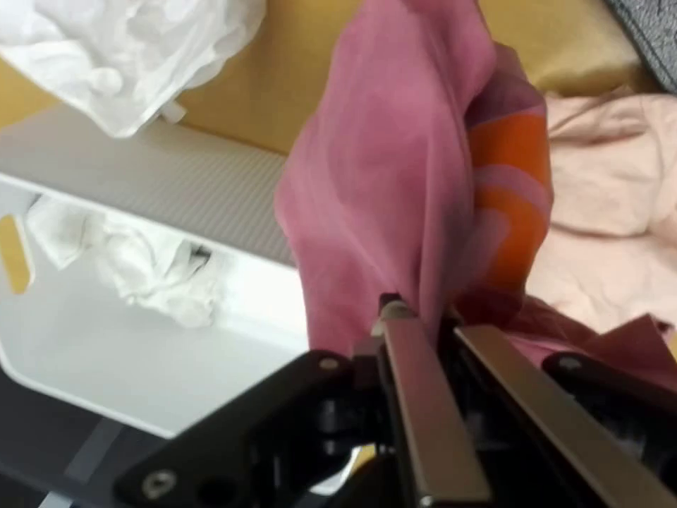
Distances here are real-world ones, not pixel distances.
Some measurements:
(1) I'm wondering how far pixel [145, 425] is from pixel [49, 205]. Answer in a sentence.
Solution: It's about 0.25 meters.
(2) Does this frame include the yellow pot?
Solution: no
